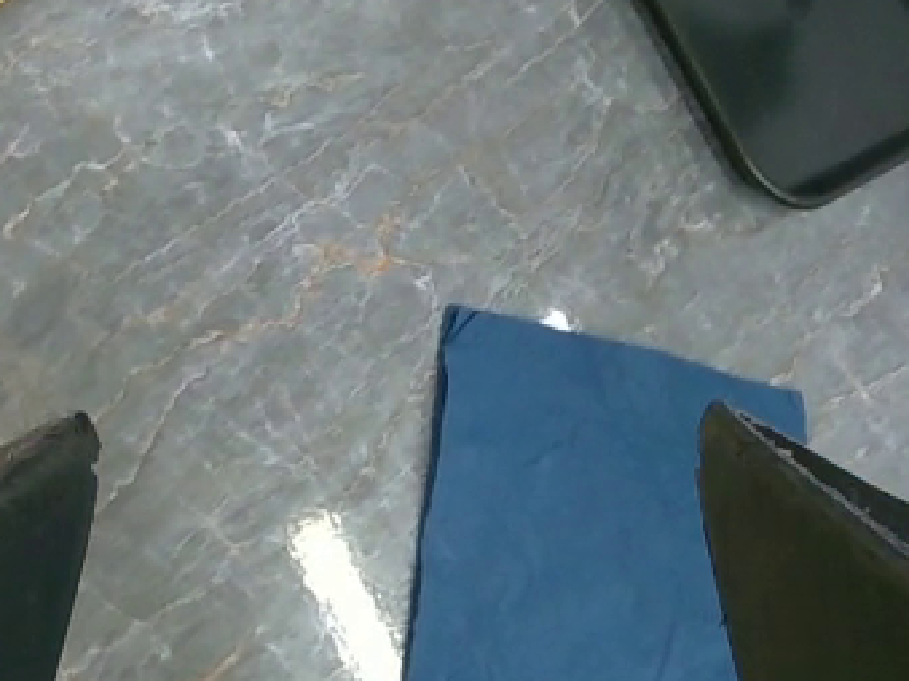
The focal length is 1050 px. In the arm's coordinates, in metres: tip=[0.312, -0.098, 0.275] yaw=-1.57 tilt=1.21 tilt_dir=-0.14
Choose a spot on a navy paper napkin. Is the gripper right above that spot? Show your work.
Navy paper napkin: pixel (569, 671)
Going straight down, the gripper lands at: (152, 559)
Offset right in the image ≈ 0.173 m
Offset up in the image ≈ -0.043 m
Image right, in the arm's axes = (cos(yaw), sin(yaw)) = (cos(-1.57), sin(-1.57)) = (0.001, -1.000)
Image up, in the arm's axes = (-sin(yaw), cos(yaw)) = (1.000, 0.001)
Move = offset right × image right + offset up × image up = 0.173 × (0.001, -1.000) + (-0.043) × (1.000, 0.001) = (-0.043, -0.173) m
Target = tip + move = (0.312, -0.098) + (-0.043, -0.173) = (0.269, -0.271) m
Distance to move = √((-0.043)² + (-0.173)²) = 0.178 m
Lined up (within 0.02 m)? 0.178 ≥ 0.02, so no
